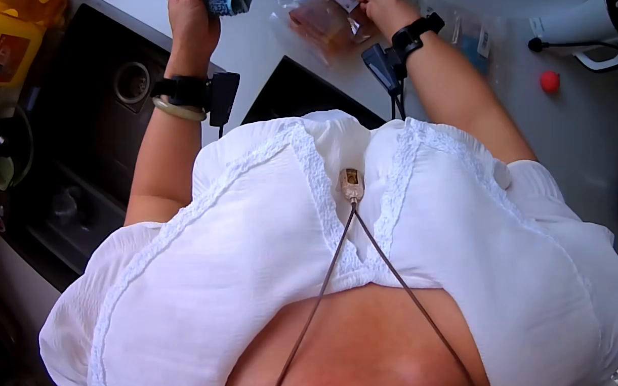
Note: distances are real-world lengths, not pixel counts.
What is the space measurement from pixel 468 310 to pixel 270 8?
502 millimetres

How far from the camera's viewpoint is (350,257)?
183 millimetres

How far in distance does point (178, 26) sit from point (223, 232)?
0.896 ft

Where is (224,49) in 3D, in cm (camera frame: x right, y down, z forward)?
(-14.7, -24.3, 47.9)

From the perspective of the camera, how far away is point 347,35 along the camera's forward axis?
1.501ft

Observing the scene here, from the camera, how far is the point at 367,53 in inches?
14.80

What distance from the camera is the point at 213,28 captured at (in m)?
0.344

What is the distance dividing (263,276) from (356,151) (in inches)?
5.23

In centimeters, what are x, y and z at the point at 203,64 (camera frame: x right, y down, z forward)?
(-13.3, -15.8, 34.8)

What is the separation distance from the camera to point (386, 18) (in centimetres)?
35.0

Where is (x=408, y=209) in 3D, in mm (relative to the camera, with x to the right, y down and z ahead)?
(60, 11, 183)

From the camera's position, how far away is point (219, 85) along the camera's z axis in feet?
1.189

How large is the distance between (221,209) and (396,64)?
290mm

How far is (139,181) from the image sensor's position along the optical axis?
33.7 cm

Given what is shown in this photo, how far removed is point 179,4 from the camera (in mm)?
297

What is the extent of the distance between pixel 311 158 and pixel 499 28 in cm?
57.6

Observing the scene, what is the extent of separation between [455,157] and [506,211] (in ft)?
0.171

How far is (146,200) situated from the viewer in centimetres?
33.4
